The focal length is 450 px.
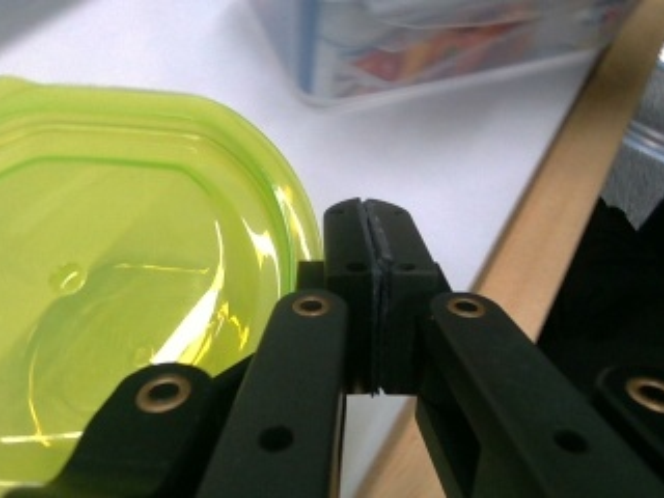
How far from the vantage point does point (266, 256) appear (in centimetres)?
15.6

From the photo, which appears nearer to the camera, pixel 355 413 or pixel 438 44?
pixel 355 413

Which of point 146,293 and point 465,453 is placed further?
point 146,293

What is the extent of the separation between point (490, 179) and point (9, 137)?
19.3 cm

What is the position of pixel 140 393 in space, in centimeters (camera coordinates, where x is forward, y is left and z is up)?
(6.1, 2.6, -2.0)

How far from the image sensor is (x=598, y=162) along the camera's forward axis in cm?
21.1

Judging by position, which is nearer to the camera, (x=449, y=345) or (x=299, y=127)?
(x=449, y=345)

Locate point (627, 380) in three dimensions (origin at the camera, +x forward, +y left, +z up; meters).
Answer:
(0.062, -0.041, -0.018)

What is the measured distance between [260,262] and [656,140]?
1226mm

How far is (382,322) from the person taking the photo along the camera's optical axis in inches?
3.43

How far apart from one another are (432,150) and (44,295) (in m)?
0.16

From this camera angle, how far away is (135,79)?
203mm

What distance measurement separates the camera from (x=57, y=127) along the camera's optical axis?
0.570 ft

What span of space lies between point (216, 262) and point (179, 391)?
98mm

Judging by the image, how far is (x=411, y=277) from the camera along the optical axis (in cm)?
8.5

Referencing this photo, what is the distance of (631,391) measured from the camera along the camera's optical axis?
0.06 metres

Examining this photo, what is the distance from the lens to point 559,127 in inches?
8.54
